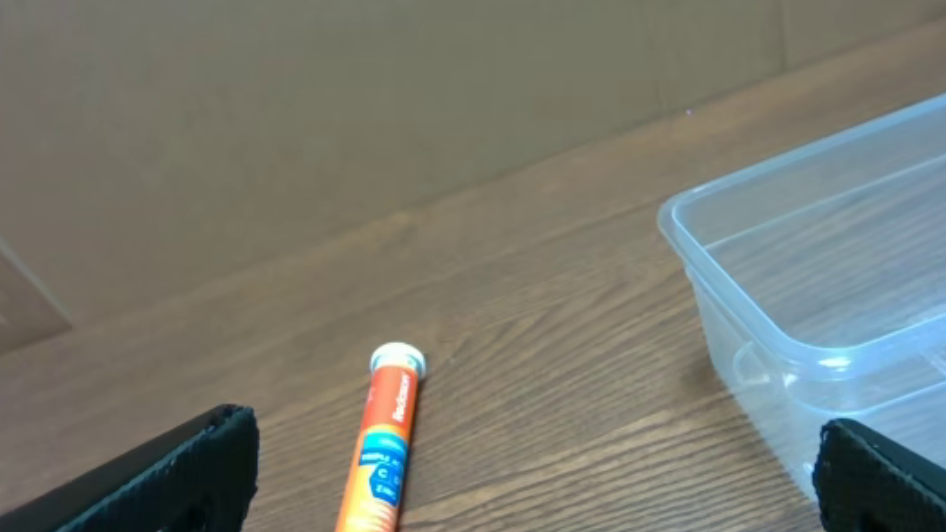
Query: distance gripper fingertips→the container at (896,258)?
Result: ~33.2 centimeters
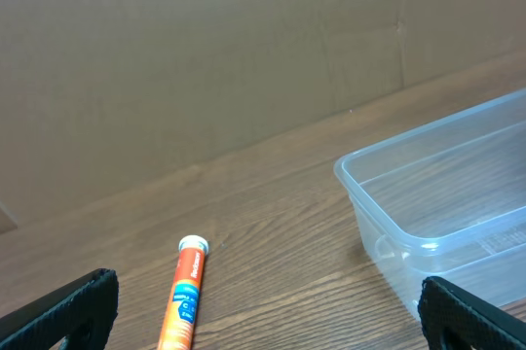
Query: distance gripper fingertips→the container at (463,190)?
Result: ~33.4 centimeters
